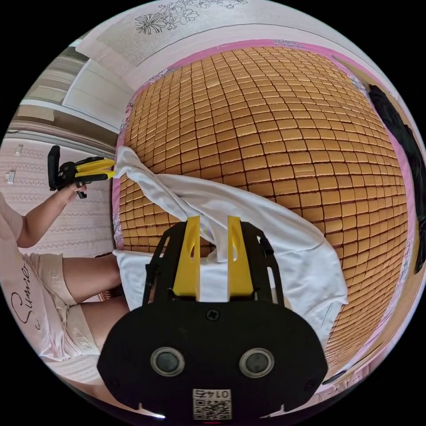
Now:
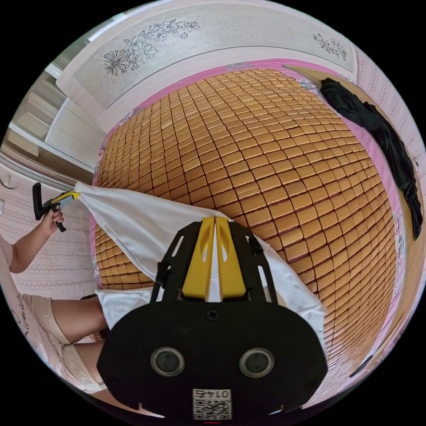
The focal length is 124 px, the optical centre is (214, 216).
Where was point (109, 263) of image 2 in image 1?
[136, 224]
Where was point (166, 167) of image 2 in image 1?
[215, 128]
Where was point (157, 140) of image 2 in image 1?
[201, 99]
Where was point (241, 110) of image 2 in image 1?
[297, 88]
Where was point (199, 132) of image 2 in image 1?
[253, 98]
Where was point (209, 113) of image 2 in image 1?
[263, 82]
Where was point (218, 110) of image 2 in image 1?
[273, 81]
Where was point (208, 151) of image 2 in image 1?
[264, 120]
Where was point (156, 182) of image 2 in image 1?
[202, 142]
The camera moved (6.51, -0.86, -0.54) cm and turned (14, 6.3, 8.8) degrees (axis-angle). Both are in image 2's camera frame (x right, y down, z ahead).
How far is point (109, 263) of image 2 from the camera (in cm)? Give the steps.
Same point in image 1: (136, 224)
Lens distortion: too large to triangulate
Depth: about 27.3 cm
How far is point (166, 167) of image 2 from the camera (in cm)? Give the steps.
Same point in image 1: (215, 128)
Lens distortion: too large to triangulate
Depth: about 27.7 cm
